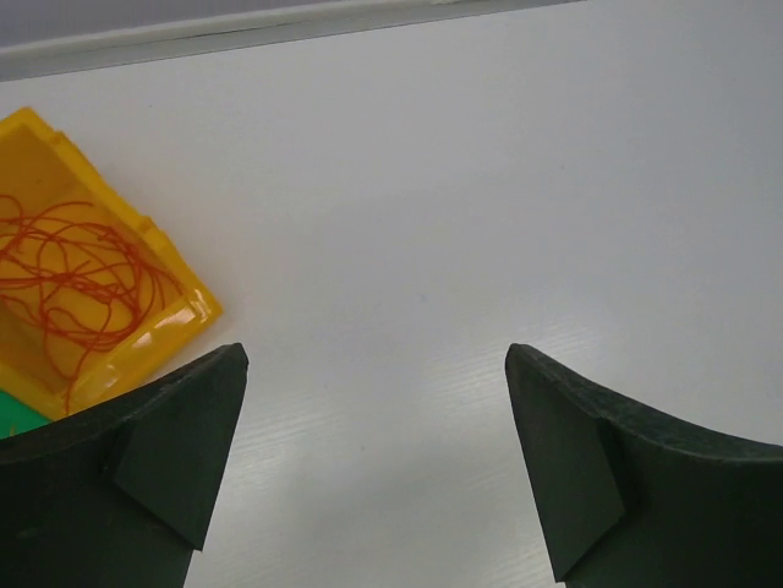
In this wrist-cam shot, is the yellow tray seen at column 44, row 172 on the left or the right side of the fingers?
left
so is the adjoining orange bin seen at column 102, row 300 left of the tool tip or what
(yes/no)
yes
How far does the hand need to go straight ahead to be even with the adjoining orange bin seen at column 102, row 300? Roughly is fine.
~14 cm
